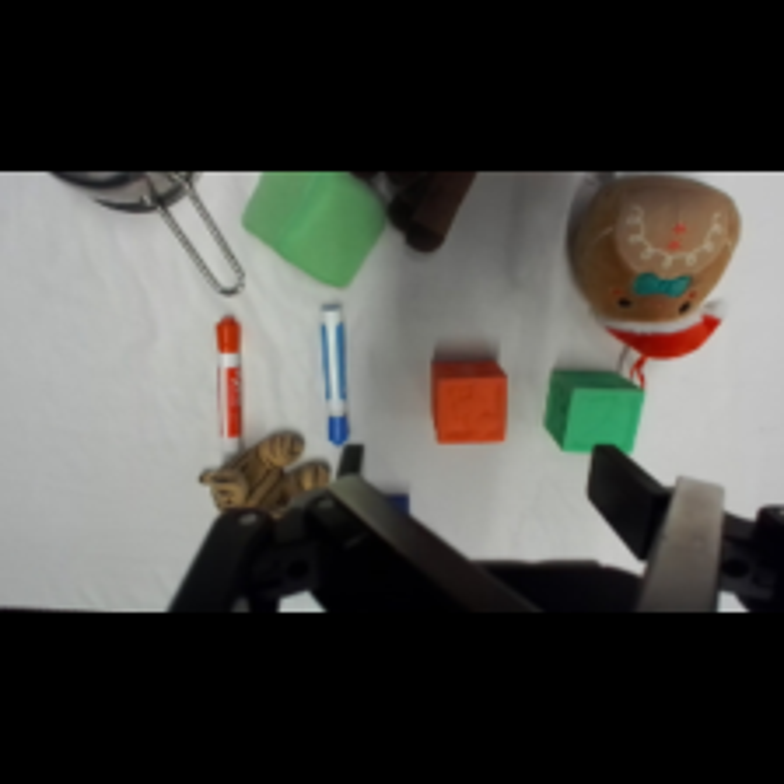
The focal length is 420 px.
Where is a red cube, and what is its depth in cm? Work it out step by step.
Position in the image: (470, 397)
Opposite edges: (435, 402), (505, 402)
Span in the image = 505 - 435 = 70 px
Actual span ≈ 5.6 cm
Distance = focal length * actual span / span in the image = 420 * 5.6 / 70 = 33.6 cm
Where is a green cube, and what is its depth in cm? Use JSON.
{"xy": [593, 411], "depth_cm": 34.2}
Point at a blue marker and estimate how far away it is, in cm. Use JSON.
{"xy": [334, 372], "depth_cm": 36.7}
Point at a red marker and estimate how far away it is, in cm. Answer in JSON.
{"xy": [229, 376], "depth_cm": 37.2}
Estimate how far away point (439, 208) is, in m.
0.295
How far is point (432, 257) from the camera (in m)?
0.351
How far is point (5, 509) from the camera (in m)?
0.438
